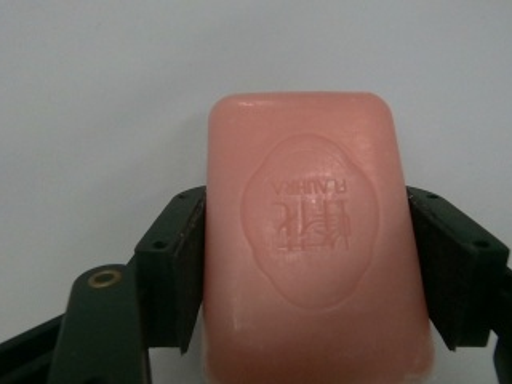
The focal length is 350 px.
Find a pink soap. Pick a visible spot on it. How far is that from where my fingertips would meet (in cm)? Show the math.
Where the fingertips would meet: at (298, 215), depth ~ 11.4 cm
Pink soap: at (314, 308), depth ~ 7.4 cm
Ahead = object depth - fingertip depth = 7.4 - 11.4 = -4.0 cm
Right of the fingertips ~ 0.0 cm
Down from the fingertips ~ 1.7 cm
Distance = sqrt(ahead**2 + right**2 + down**2) = sqrt((-4.0)**2 + 0.0**2 + 1.7**2) = 4.3 cm
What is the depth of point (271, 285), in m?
0.076
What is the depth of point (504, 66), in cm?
13.5
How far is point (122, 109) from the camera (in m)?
0.127
